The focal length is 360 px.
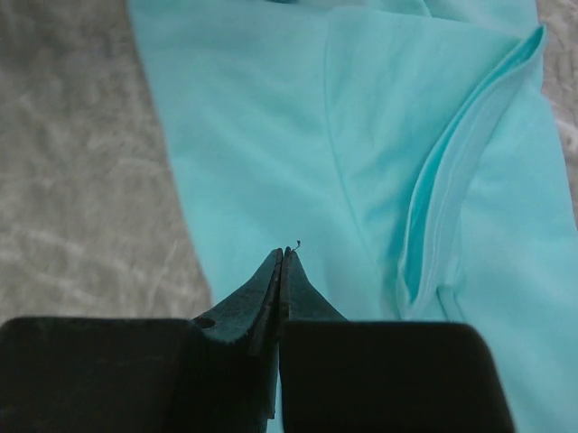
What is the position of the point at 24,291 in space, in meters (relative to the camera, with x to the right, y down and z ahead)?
(-0.189, 0.054, 0.244)

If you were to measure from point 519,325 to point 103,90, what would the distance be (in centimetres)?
30.0

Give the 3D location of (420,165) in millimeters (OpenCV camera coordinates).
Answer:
(71, -28, 204)

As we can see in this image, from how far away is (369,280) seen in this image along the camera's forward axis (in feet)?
0.712

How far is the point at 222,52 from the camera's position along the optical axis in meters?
0.204

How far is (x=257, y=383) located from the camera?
0.197ft

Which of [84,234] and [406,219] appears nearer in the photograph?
[406,219]

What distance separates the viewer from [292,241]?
0.725 ft

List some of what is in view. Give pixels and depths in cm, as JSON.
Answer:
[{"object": "t-shirt", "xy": [262, 135], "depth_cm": 20.8}]

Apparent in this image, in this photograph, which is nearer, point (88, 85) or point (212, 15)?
point (212, 15)

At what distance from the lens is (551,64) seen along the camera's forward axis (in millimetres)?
209

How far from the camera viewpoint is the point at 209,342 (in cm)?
4.1

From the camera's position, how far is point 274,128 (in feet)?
0.678

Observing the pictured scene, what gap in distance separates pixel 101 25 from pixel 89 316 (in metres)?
0.191

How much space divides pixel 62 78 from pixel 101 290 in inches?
5.53

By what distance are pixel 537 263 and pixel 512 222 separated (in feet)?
0.101

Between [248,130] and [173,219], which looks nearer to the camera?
[248,130]

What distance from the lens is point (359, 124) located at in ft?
0.661
